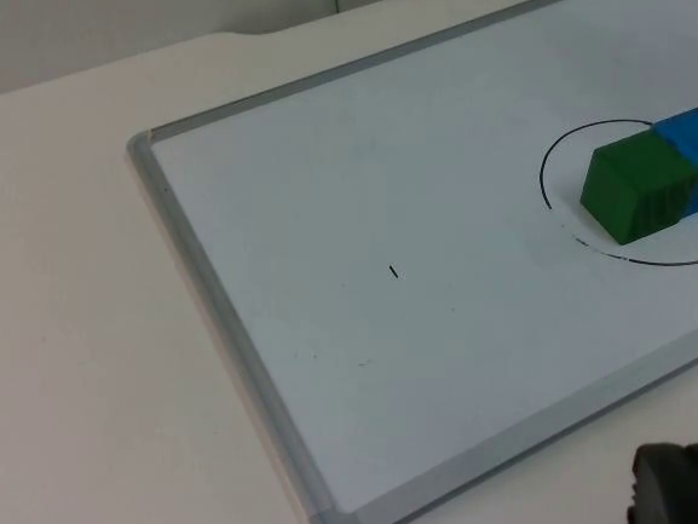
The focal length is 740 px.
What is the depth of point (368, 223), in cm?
54.1
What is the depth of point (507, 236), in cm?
52.6
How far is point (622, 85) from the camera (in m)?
0.636
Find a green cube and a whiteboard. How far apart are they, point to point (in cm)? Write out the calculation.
Green cube: pixel (641, 180), depth ≈ 48.3 cm
Whiteboard: pixel (426, 310), depth ≈ 48.6 cm
Offset in the image plane ≈ 16.2 cm
Depth offset = 48.6 − 48.3 = 0.3 cm
Distance = √(offset in the image plane² + depth offset²) = √(16.2² + 0.3²) = 16.2 cm
